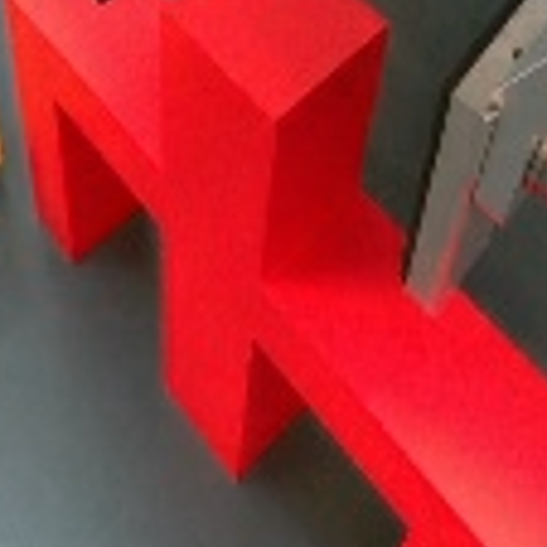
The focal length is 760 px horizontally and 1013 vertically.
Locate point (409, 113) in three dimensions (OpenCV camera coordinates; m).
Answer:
(0.041, -0.037, 0.232)

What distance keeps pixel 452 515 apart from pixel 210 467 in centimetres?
8.6

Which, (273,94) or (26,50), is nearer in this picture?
(273,94)

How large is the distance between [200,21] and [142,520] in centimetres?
10.4

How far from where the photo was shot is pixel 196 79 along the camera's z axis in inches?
5.37

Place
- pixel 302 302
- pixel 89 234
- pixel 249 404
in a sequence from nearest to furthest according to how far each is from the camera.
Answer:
1. pixel 302 302
2. pixel 249 404
3. pixel 89 234

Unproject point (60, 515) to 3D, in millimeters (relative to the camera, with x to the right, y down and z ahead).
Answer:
(-55, 47, 193)

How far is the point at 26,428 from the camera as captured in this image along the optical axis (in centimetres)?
20.3

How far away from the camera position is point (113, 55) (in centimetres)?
17.6

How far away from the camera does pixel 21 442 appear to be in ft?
0.659

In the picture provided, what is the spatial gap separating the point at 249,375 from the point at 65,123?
0.073 metres

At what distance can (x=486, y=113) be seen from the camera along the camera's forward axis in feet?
0.368

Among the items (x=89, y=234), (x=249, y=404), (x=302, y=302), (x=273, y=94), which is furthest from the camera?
(x=89, y=234)

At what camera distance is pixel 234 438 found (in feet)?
0.626

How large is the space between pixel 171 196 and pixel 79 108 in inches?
1.42

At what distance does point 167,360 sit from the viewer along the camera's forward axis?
20.5 cm

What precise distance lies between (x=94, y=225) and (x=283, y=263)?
9.5 cm

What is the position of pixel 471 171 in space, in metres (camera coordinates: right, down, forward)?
(0.031, -0.012, 0.120)

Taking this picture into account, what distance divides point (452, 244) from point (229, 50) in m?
0.046

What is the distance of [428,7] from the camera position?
0.229 metres

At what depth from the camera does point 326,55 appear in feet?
0.436

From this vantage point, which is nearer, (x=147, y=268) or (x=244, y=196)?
(x=244, y=196)
